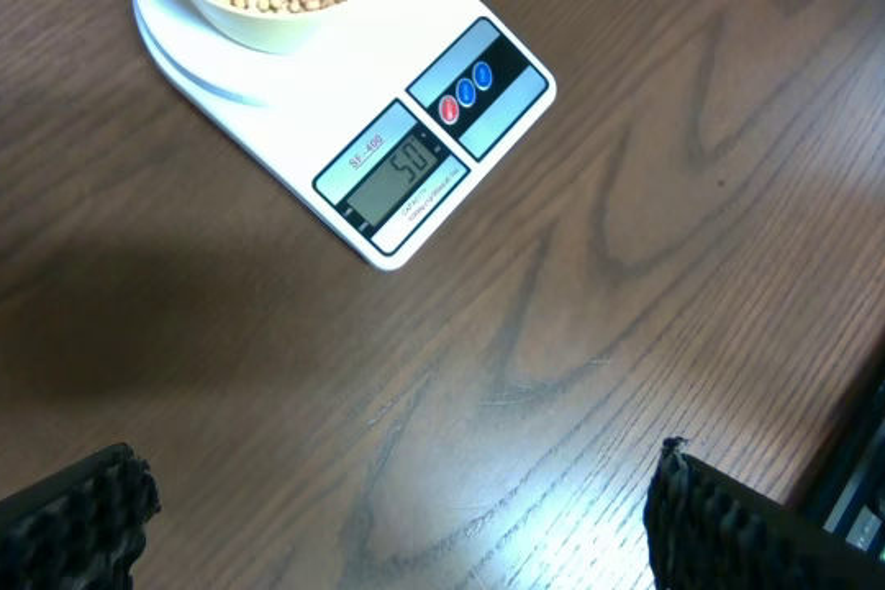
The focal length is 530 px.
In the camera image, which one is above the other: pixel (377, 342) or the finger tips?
Pixel (377, 342) appears above the finger tips in the camera image.
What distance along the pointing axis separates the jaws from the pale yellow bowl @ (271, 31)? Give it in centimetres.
Roughly 19.2 centimetres.
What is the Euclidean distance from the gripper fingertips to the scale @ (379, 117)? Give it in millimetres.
224 millimetres from the fingertips.
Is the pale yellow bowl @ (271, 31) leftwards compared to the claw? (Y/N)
Y
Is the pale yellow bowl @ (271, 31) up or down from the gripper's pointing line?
The gripper should go up.
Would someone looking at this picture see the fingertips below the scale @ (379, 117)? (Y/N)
Y.
